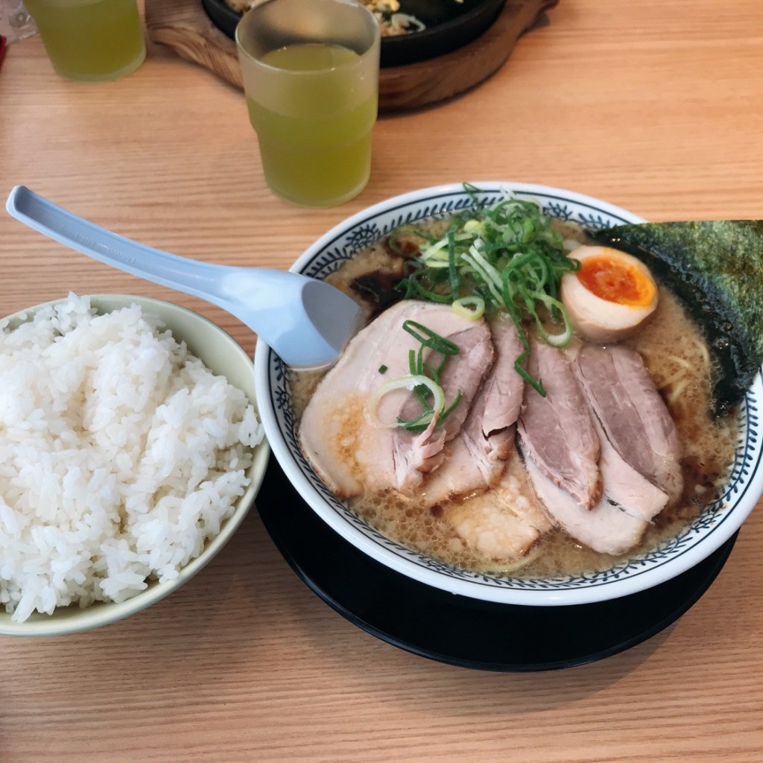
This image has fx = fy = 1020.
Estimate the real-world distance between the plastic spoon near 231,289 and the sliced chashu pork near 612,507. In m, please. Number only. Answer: 0.174
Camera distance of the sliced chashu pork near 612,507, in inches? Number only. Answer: 14.9
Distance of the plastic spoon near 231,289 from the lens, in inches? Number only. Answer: 16.4
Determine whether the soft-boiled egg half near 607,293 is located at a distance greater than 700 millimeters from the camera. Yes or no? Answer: No
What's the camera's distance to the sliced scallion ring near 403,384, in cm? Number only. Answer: 39.9
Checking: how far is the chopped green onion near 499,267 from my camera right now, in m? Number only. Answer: 0.436
